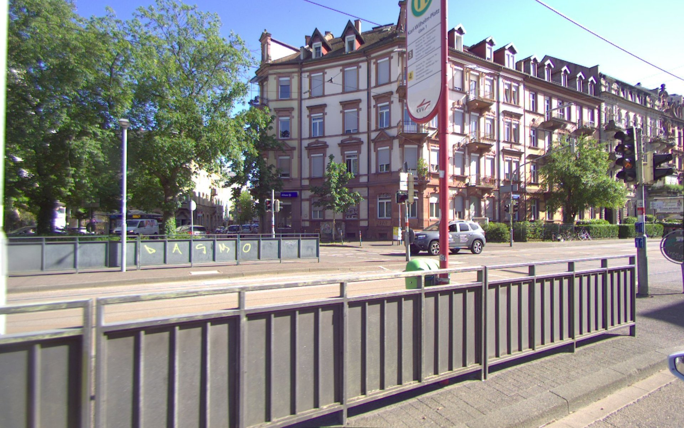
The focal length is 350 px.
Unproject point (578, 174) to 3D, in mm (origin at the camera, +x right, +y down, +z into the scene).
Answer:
(20434, -3530, 30666)

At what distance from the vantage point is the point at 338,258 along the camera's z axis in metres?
14.2

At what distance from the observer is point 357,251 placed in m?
18.1

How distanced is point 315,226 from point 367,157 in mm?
7606

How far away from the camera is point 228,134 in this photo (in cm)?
1523

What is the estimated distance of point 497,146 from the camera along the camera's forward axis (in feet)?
110

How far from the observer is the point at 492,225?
28.1 m

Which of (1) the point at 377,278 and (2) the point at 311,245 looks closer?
(1) the point at 377,278

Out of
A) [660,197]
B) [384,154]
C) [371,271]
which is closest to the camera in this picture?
[371,271]

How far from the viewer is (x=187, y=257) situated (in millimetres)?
10828

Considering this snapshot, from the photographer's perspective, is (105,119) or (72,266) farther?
(105,119)

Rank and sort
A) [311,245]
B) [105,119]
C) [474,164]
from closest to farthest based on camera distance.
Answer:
[311,245] < [105,119] < [474,164]

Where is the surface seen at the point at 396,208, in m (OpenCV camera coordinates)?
(4.23, -0.65, 28.60)

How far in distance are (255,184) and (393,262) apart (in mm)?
23777

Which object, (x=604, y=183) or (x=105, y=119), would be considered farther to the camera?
(x=604, y=183)

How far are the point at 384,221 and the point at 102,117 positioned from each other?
20130 mm

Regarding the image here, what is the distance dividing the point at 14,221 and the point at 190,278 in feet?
127

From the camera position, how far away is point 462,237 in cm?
1745

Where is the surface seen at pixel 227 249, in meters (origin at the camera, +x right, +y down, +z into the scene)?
(-3.81, 1.02, 11.46)

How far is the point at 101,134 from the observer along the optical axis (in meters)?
16.2

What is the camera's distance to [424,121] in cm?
324

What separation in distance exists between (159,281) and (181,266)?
213cm

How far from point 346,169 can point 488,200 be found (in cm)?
1377
